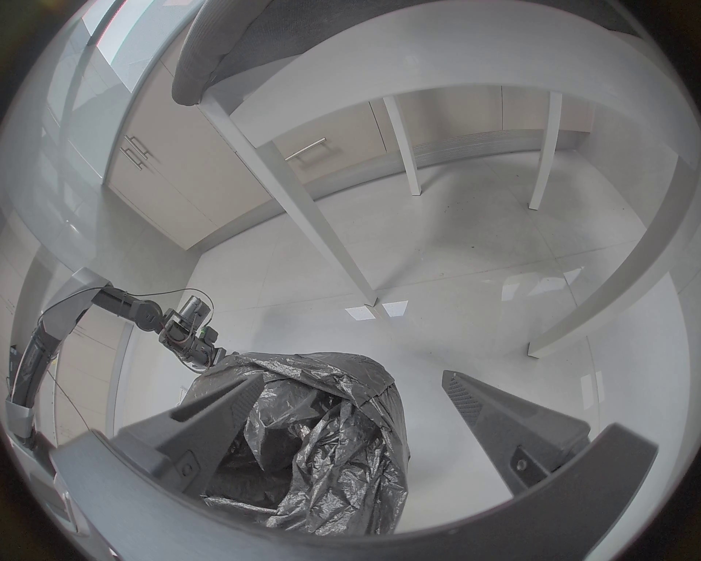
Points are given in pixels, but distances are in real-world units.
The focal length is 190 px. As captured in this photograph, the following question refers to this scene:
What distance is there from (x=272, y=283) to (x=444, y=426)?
57.6 centimetres

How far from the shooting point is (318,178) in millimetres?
648

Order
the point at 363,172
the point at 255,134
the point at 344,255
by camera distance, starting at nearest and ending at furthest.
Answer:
the point at 255,134
the point at 344,255
the point at 363,172

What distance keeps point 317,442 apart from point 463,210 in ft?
1.78

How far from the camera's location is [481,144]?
1.527 feet

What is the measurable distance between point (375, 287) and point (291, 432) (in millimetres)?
348

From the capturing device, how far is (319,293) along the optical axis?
0.48m

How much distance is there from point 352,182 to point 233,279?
0.61m

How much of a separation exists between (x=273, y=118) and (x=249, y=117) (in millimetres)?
25

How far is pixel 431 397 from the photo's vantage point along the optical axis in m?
0.28

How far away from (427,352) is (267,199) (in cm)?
74.4

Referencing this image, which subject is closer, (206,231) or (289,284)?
(289,284)

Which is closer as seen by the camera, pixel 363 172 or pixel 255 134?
pixel 255 134

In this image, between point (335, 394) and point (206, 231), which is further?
point (206, 231)

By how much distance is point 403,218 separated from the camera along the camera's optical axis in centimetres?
49.9

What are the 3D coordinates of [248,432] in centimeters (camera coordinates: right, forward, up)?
(-7.4, 10.3, -10.9)

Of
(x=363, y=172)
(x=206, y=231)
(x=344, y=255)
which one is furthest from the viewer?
(x=206, y=231)

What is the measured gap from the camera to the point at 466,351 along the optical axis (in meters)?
0.29

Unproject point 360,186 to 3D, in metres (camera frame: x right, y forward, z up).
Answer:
(0.036, 0.666, 0.356)

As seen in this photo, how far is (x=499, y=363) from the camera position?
0.26 meters

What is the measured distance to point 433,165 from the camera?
56.8 centimetres

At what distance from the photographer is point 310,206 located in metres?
0.21

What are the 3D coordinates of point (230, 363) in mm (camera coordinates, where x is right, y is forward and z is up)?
(-110, 147, -75)
